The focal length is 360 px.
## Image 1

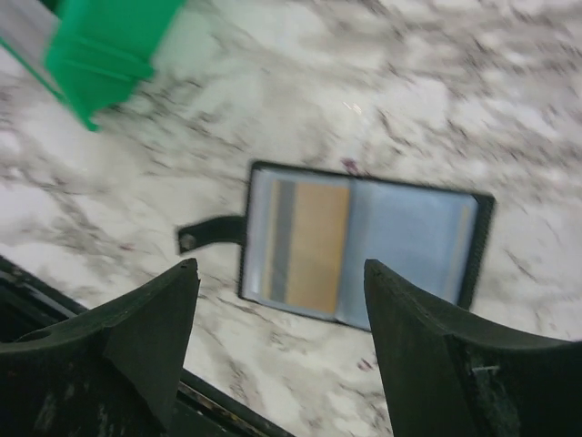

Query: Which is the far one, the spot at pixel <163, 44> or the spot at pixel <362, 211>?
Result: The spot at pixel <163, 44>, it's more distant.
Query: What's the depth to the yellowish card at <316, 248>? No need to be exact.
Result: The yellowish card at <316, 248> sits about 24 cm away.
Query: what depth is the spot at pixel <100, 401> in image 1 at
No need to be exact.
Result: It's about 7 cm away.
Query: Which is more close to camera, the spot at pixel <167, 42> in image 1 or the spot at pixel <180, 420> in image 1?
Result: The spot at pixel <167, 42> in image 1 is closer.
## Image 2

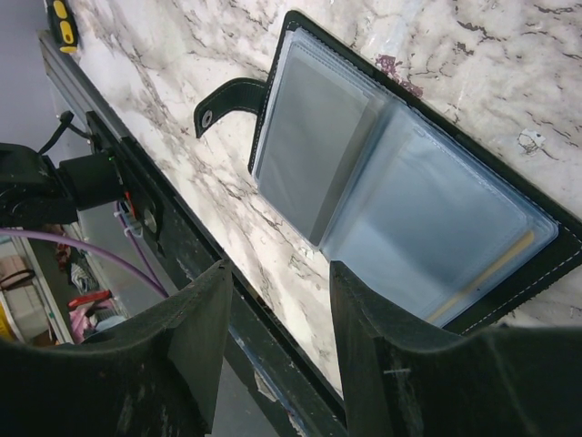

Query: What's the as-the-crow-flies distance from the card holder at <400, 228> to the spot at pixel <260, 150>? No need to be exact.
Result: Around 10 cm, point to point.
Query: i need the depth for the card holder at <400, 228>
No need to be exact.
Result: I'd estimate 15 cm.
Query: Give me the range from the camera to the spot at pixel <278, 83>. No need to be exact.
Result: I'd say 18 cm.
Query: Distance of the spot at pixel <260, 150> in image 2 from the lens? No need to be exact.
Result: 21 cm or so.
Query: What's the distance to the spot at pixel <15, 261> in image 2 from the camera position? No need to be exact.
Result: Close to 206 cm.
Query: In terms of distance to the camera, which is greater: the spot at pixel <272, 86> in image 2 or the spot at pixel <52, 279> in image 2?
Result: The spot at pixel <52, 279> in image 2 sits farther back.
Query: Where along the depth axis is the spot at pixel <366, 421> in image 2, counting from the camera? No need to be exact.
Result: Its depth is about 7 cm.
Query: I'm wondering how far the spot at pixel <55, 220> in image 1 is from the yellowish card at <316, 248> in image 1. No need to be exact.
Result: 25 cm
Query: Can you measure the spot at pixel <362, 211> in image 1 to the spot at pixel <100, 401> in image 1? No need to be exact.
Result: Approximately 18 cm.
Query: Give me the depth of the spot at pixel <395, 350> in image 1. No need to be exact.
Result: 10 cm, roughly.
